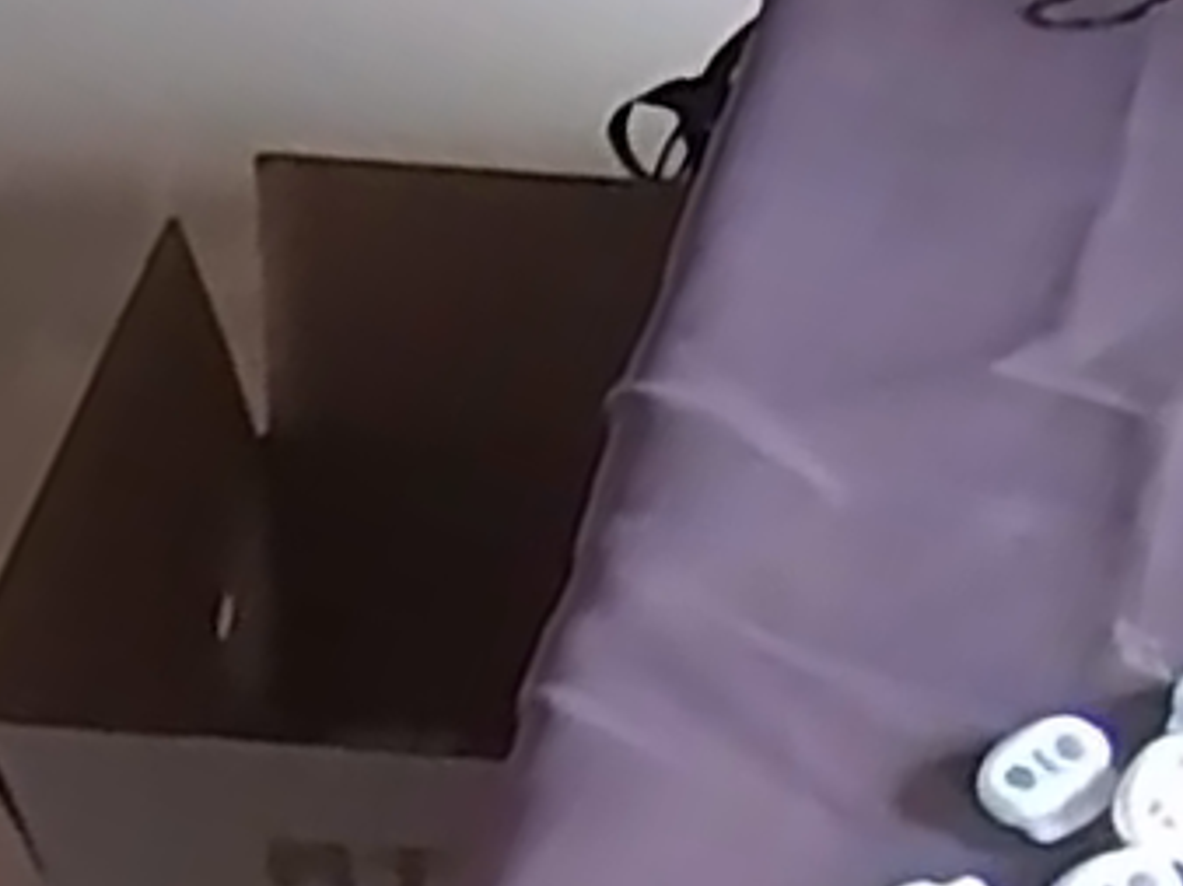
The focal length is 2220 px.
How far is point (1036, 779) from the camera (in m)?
0.350
